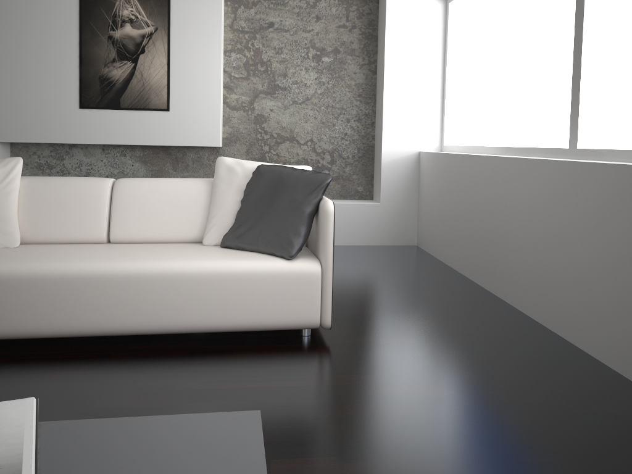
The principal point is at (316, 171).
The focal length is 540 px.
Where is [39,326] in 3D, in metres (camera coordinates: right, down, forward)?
(-1.18, 0.66, 2.32)

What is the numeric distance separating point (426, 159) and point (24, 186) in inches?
124

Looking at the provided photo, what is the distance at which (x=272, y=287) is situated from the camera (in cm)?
247

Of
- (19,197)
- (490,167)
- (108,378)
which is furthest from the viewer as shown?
(490,167)

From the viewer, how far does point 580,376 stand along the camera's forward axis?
2.22 metres

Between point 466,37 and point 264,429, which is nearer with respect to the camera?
point 264,429

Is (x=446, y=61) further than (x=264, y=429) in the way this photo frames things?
Yes

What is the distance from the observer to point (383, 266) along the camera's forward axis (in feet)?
13.6

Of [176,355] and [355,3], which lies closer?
[176,355]

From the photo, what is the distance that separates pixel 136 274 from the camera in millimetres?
2370

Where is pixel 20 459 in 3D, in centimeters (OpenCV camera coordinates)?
(-55, 54, 102)

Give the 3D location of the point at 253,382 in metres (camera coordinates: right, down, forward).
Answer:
(-0.24, 0.81, 2.09)

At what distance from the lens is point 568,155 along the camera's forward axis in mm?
3004

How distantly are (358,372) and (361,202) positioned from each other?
2.83 meters

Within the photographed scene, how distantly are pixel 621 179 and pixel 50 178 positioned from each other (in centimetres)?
281

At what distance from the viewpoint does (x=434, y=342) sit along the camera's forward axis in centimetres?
257

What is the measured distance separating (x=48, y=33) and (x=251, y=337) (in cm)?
337

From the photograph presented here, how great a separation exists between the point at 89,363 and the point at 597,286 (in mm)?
2211

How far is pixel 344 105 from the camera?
516 centimetres

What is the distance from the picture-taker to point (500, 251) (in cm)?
335

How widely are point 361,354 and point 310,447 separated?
2.53 ft

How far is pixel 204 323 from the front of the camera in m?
2.43

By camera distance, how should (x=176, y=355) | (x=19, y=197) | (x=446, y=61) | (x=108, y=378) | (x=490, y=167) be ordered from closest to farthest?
(x=108, y=378)
(x=176, y=355)
(x=19, y=197)
(x=490, y=167)
(x=446, y=61)
